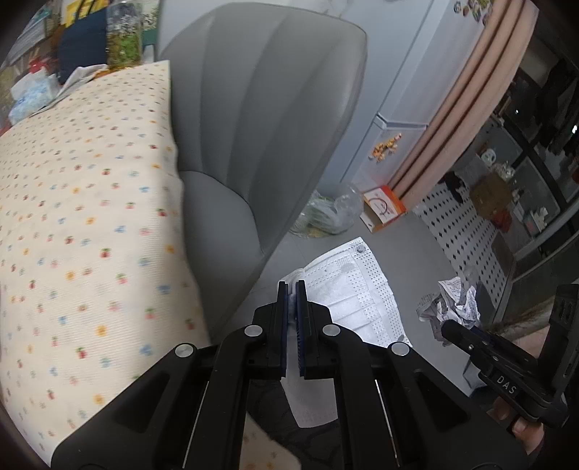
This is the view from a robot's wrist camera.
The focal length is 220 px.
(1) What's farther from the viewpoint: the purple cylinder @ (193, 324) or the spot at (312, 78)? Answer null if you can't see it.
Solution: null
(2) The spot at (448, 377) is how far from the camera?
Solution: around 0.784 metres
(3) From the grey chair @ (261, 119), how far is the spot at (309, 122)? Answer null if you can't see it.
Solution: around 0.133 metres
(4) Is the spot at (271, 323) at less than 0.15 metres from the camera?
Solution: yes
